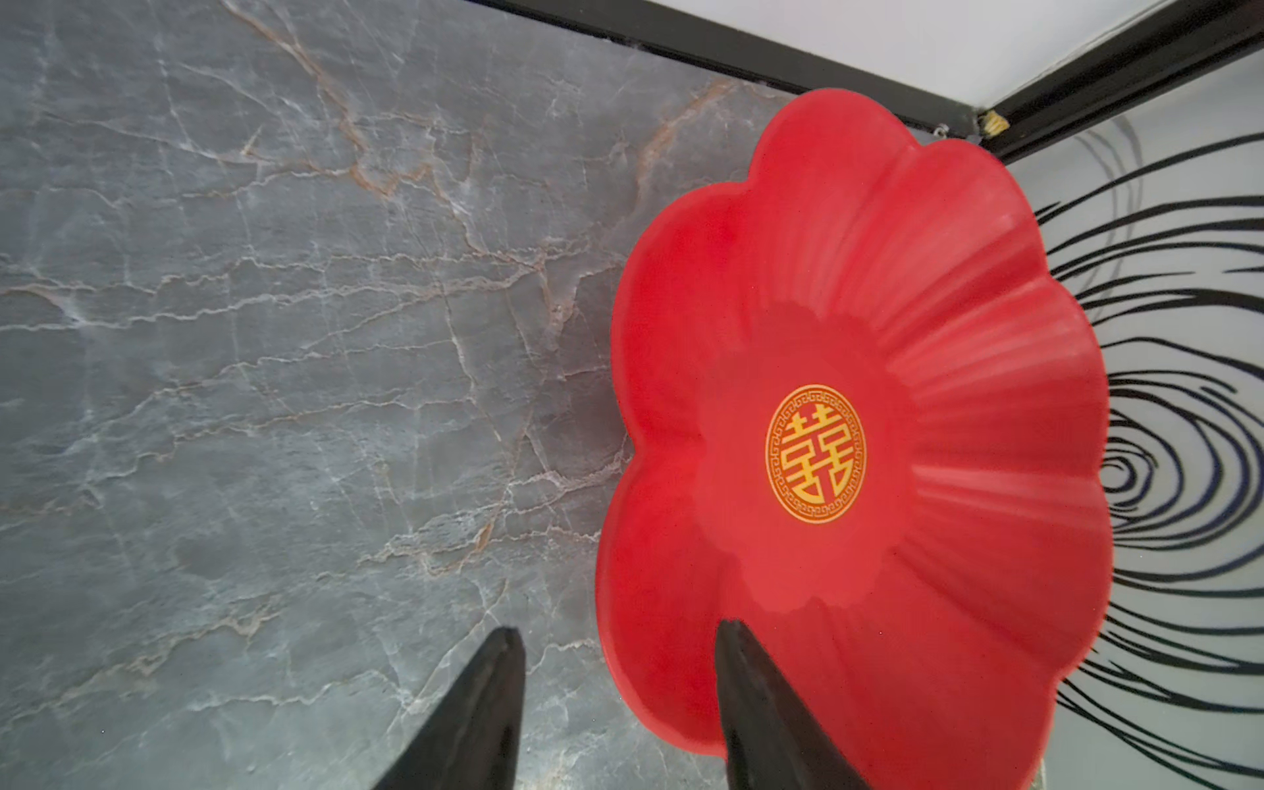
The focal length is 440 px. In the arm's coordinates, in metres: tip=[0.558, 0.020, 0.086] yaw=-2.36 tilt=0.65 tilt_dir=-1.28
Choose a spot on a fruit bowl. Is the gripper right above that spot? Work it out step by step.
Fruit bowl: pixel (958, 343)
Going straight down, the gripper lands at: (546, 559)
Gap right in the picture ≈ 0.197 m
Gap up in the picture ≈ 0.085 m
Picture right, in the arm's axes = (cos(yaw), sin(yaw)) = (cos(-2.36), sin(-2.36)) = (-0.710, -0.704)
Picture up, in the arm's axes = (-sin(yaw), cos(yaw)) = (0.704, -0.710)
Move = gap right · picture right + gap up · picture up = 0.197 · (-0.710, -0.704) + 0.085 · (0.704, -0.710) = (-0.080, -0.199) m
Target = tip + move = (0.558, 0.020) + (-0.080, -0.199) = (0.478, -0.179) m
Distance to move = √((-0.080)² + (-0.199)²) = 0.214 m
Lined up (within 0.02 m)? 0.214 ≥ 0.02, so no
